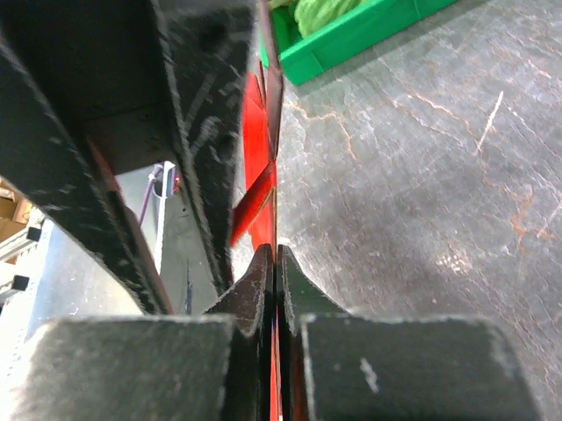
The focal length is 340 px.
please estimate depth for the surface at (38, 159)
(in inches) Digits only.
3.1
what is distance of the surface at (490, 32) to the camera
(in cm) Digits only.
34.9
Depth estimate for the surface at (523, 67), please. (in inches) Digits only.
12.5
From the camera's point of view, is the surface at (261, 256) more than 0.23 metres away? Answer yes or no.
no
